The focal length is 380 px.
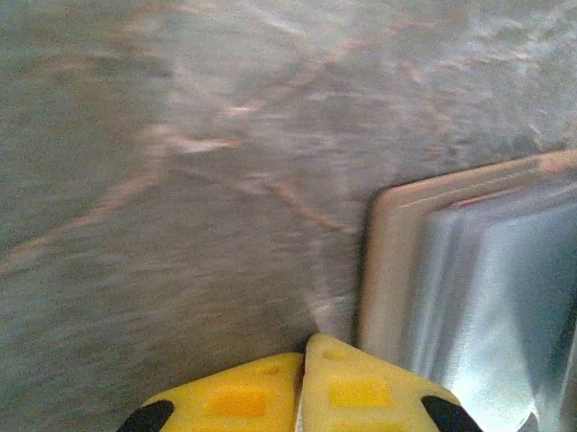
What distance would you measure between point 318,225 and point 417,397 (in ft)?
0.119

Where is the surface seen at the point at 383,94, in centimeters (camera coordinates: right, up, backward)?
(1.9, 2.4, -7.5)

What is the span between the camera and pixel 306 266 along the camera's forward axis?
8.2cm

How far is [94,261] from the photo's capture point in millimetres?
61

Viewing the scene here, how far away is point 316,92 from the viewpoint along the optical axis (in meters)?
0.068

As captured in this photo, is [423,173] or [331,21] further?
[423,173]

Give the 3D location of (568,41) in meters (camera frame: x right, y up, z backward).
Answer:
(0.072, 0.045, -0.096)

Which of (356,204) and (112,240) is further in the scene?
(356,204)

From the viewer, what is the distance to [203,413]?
6.4 centimetres

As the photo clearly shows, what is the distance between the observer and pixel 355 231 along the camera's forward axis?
8.5 cm

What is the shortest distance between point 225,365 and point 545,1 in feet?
0.363

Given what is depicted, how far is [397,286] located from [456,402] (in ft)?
0.107

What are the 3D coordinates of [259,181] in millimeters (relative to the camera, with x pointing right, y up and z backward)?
(-5, 6, -69)

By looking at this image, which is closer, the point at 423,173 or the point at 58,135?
the point at 58,135

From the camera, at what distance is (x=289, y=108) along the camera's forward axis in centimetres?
6.7

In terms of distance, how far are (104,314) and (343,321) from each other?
2.17 inches

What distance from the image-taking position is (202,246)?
69 millimetres

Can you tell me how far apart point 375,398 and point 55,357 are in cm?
5.7

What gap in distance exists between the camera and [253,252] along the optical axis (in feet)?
0.245

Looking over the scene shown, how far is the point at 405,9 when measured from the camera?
7.0cm

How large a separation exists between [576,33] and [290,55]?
3.25 inches
